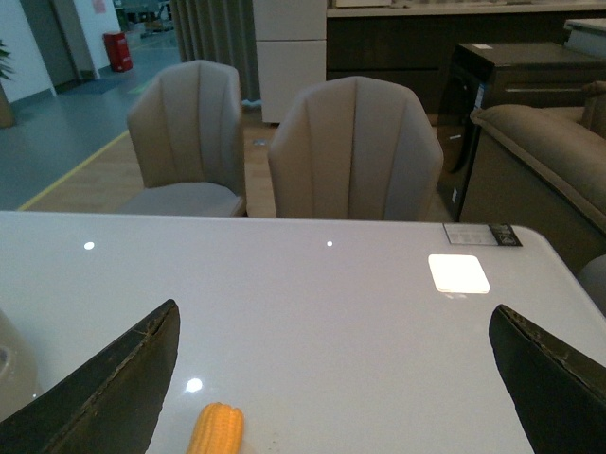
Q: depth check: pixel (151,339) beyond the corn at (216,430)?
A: No.
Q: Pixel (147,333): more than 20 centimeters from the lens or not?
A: No.
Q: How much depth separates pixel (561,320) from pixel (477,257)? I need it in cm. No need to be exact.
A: Pixel (477,257) is farther by 13 centimeters.
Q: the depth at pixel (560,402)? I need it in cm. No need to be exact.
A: Looks like 8 centimeters.
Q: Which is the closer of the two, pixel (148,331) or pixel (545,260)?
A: Pixel (148,331) is the nearer one.
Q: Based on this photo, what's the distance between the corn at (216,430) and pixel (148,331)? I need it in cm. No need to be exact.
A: About 34 centimeters apart.
